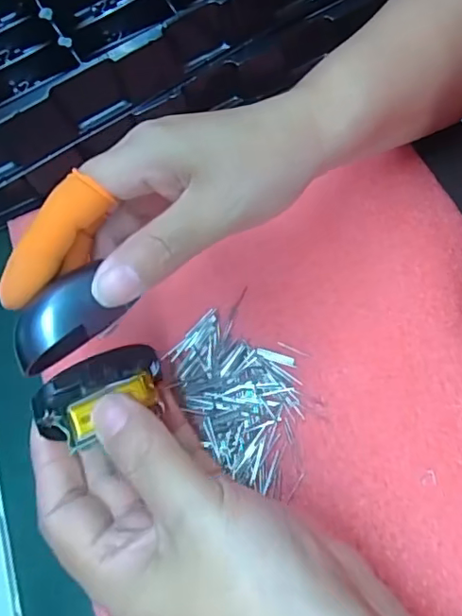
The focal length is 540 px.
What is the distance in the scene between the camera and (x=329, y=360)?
31.1 cm

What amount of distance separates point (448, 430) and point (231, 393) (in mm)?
114

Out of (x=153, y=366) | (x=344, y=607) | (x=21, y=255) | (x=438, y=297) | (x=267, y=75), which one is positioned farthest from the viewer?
(x=267, y=75)

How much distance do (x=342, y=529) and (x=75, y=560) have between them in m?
0.125

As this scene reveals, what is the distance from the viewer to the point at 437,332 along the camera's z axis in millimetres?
304

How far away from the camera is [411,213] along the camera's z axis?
1.068 feet

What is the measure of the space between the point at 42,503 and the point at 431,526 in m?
0.176

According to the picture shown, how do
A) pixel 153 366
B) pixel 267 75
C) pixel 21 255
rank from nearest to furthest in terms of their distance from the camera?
pixel 21 255 < pixel 153 366 < pixel 267 75

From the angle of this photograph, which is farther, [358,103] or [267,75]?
[267,75]

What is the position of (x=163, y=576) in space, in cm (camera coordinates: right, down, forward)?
(-2.1, 8.4, 21.3)

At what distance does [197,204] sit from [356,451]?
0.521 feet

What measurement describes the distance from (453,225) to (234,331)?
14.7cm

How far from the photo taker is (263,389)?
0.311m

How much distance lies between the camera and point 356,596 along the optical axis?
0.680ft

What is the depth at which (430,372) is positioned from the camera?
0.983ft

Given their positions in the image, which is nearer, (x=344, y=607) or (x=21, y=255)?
(x=344, y=607)

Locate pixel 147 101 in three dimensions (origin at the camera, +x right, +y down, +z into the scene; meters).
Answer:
(-0.055, -0.138, 0.335)

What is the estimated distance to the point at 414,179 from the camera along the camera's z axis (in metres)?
0.331

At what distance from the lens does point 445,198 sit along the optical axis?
32.4cm

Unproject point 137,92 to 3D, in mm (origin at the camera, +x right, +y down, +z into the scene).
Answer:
(-61, -143, 332)

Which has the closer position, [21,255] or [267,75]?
[21,255]

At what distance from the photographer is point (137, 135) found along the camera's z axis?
0.213 metres
